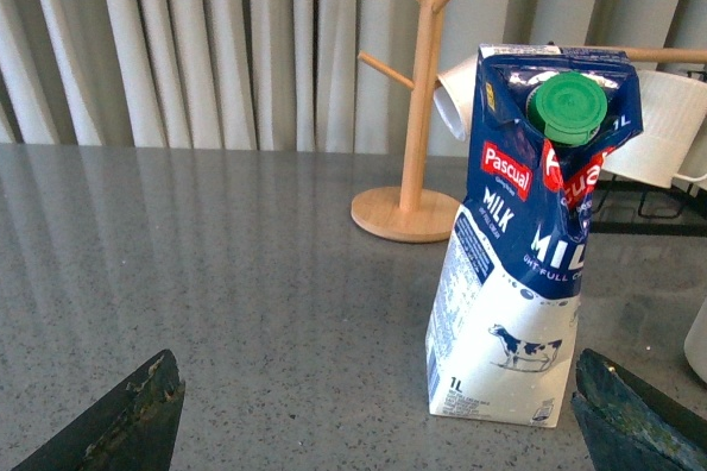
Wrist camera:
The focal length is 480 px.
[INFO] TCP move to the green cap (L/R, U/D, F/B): Right by 94 millimeters, then up by 25 millimeters, then forward by 127 millimeters.
